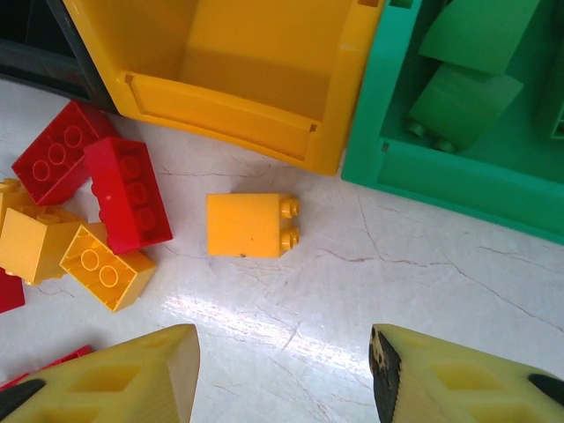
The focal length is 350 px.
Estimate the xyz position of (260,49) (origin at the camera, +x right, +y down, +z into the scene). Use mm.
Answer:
(-10, -90, 191)

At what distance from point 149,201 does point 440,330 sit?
17.9cm

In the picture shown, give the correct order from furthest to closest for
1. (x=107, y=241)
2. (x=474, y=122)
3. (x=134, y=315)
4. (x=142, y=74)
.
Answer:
1. (x=134, y=315)
2. (x=107, y=241)
3. (x=142, y=74)
4. (x=474, y=122)

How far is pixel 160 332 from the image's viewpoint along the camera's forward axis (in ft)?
0.278

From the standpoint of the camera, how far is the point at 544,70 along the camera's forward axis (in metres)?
0.160

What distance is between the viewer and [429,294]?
0.182 metres

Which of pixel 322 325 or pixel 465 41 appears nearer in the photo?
pixel 465 41

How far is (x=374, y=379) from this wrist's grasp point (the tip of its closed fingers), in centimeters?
2.6

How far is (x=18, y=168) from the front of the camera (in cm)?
21.7

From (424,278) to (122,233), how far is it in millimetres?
165

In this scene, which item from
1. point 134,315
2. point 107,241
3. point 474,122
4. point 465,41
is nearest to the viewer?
point 465,41

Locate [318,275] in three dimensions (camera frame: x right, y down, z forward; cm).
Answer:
(2.3, 3.5, 19.6)

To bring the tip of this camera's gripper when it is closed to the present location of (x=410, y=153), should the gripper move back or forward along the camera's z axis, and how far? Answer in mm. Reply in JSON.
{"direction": "forward", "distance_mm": 44}

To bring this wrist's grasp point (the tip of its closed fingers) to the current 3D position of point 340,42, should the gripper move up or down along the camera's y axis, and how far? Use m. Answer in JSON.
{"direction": "up", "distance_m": 0.090}

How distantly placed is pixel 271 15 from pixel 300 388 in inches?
8.38

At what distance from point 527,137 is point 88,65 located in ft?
0.694

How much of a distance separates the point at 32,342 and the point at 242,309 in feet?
0.555

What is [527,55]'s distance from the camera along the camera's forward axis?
0.161 meters

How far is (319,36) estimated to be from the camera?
18.3 centimetres

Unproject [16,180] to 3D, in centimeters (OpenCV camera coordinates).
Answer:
(-17.0, -2.1, 22.2)

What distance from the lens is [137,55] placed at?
16.8cm

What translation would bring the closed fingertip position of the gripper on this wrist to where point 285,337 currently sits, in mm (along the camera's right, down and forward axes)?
(3, 38, 111)

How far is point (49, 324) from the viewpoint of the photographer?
247 millimetres

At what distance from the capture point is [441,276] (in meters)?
0.180

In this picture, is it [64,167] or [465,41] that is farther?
[64,167]

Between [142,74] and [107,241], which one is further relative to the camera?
[107,241]

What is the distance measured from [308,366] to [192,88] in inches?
6.42
